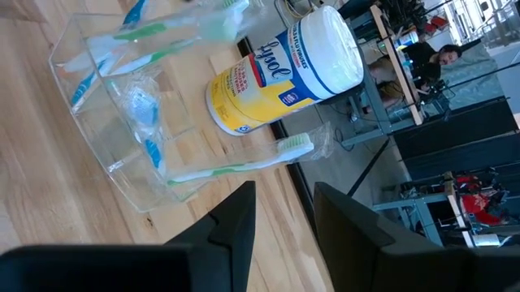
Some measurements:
Operator: Given the gripper's current pointing direction, how far ahead of the fingertips is the toothbrush at (289, 153) in centimetres?
Robot: 8.6 centimetres.
Operator: Should the end effector go left or right so it's aligned with the toothbrush at (289, 153)?
Robot: Right.
